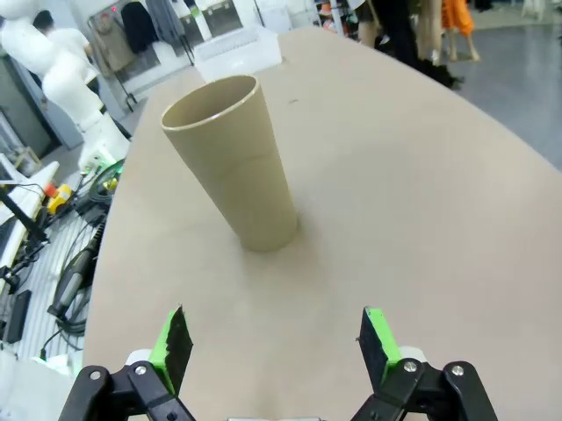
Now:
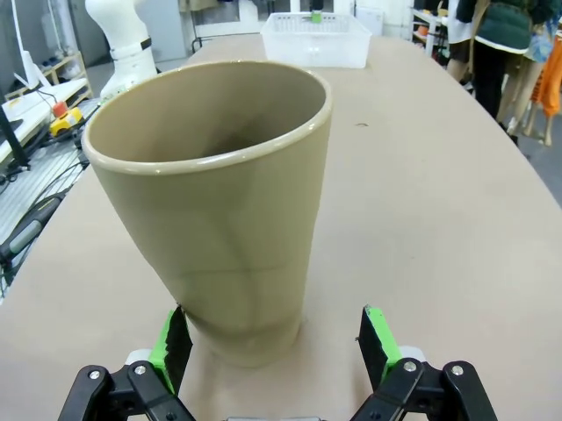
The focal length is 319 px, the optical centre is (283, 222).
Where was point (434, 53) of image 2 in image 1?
[343, 24]
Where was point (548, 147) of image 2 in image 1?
[478, 63]
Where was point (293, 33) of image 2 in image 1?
[219, 58]
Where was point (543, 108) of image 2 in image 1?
[459, 30]
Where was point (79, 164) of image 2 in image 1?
[88, 225]
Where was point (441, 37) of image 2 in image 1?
[344, 7]
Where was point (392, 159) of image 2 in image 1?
[321, 113]
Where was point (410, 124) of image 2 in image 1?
[327, 87]
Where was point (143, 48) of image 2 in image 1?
[103, 114]
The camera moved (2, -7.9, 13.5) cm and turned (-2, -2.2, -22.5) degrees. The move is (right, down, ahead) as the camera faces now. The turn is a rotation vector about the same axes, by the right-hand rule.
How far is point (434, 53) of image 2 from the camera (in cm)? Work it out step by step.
Match in image 1: (343, 24)
Lens distortion: too large to triangulate
Depth: about 236.5 cm
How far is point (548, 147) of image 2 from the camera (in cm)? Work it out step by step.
Match in image 1: (478, 63)
Lens distortion: too large to triangulate
Depth: about 194.5 cm
